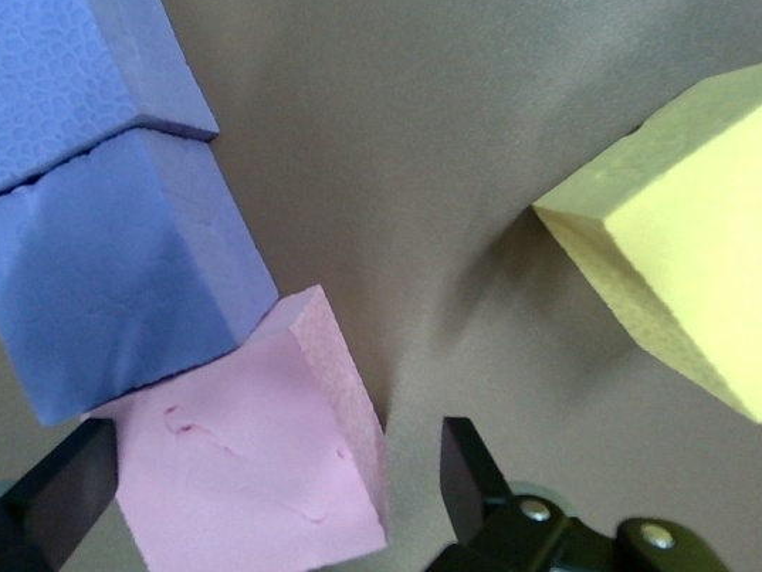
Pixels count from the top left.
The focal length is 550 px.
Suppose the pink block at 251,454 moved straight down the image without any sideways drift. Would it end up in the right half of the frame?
no

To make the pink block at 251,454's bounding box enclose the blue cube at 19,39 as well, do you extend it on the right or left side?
left

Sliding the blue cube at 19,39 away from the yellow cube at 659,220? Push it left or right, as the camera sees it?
left

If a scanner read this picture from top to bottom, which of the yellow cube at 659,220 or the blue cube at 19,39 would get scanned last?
the yellow cube

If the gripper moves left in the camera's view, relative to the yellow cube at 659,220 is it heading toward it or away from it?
away from it

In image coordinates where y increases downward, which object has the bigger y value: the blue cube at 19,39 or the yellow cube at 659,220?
the yellow cube

